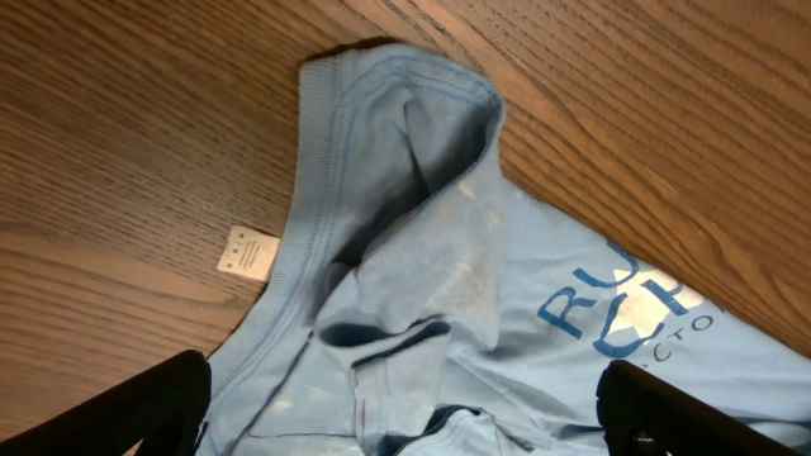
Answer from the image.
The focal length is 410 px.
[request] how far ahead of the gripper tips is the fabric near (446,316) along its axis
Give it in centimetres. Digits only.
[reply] 9.9
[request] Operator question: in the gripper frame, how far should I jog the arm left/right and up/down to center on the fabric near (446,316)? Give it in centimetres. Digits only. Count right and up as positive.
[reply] 2.1, -6.0
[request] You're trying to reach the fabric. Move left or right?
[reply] right
